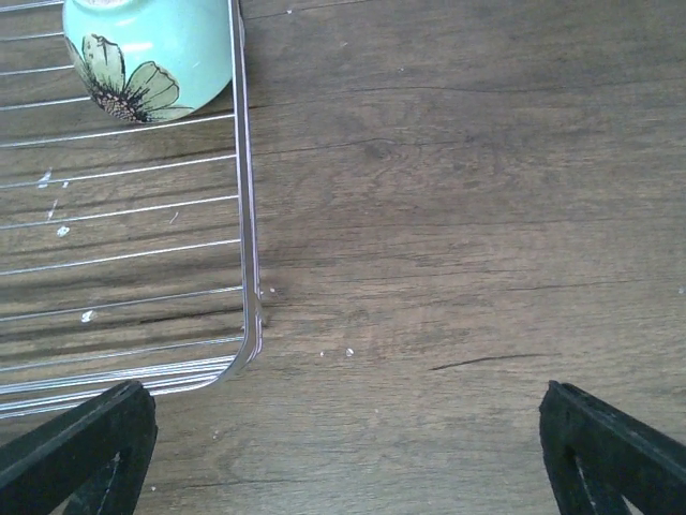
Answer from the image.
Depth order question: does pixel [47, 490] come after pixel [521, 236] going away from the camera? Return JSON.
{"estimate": false}
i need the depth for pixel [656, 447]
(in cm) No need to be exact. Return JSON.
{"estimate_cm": 6}
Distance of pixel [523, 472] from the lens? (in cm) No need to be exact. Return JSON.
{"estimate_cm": 24}
